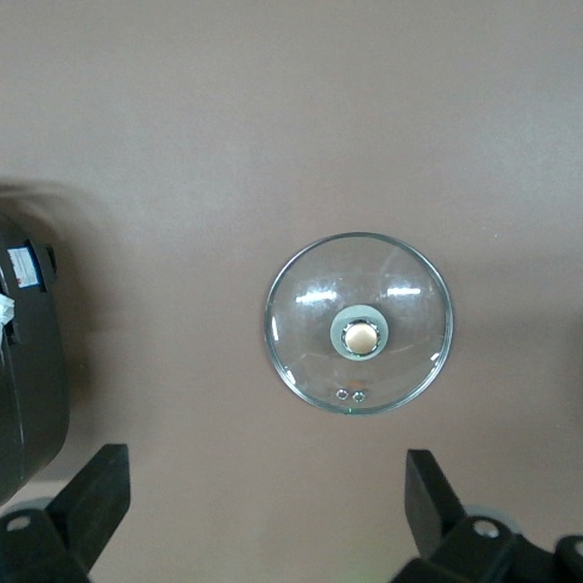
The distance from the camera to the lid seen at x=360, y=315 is 56.8 cm.
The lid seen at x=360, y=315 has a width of 24.0 cm.
